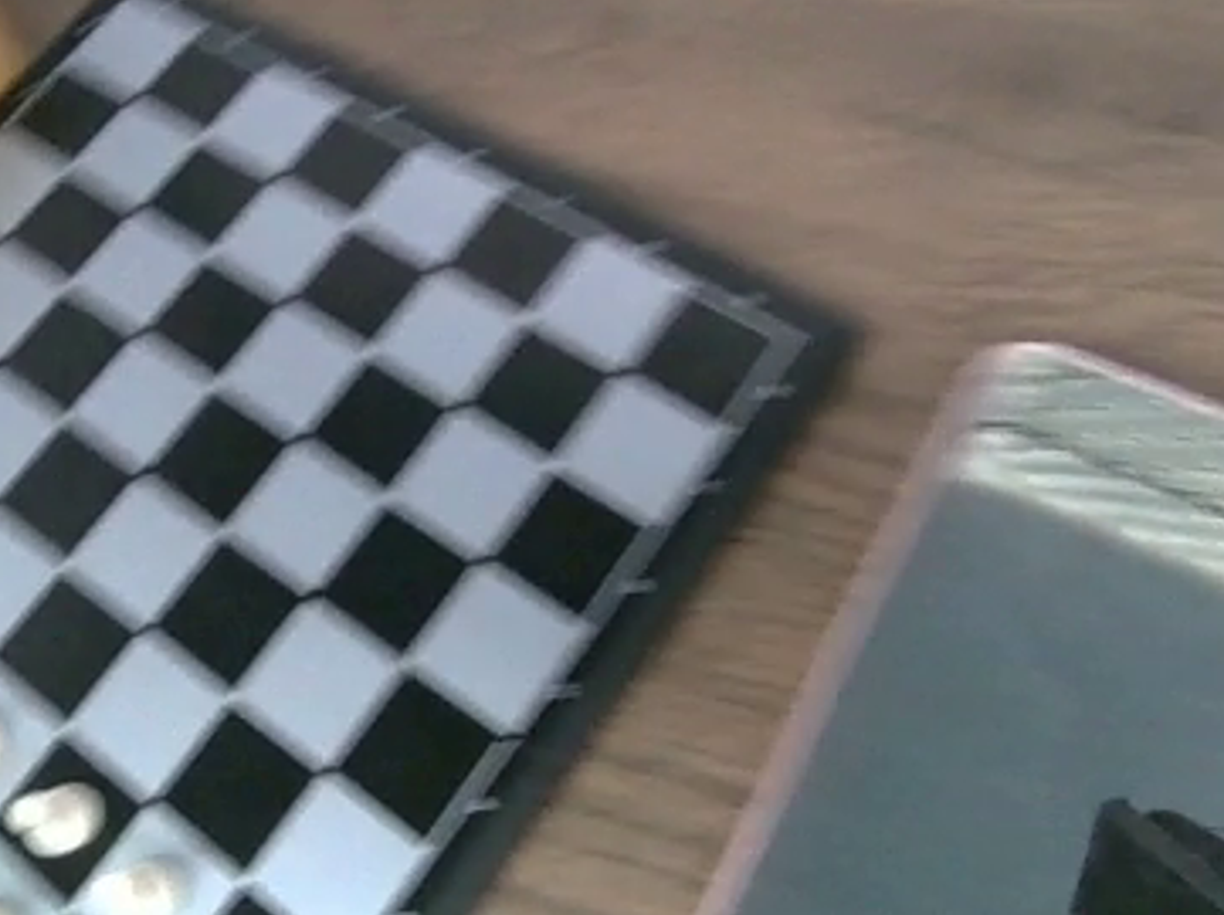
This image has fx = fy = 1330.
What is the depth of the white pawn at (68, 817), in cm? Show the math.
True span ~ 2.3 cm
Opposite edges: (17, 833), (102, 808)
Span in the image = sqrt((102 - 17)**2 + (833 - 808)**2) = 89 px
Depth = focal length * true span / span in the image = 1330 * 2.3 / 89 = 34.4 cm
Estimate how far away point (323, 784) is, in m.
0.32
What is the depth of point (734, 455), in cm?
33.8
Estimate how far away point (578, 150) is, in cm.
40.7
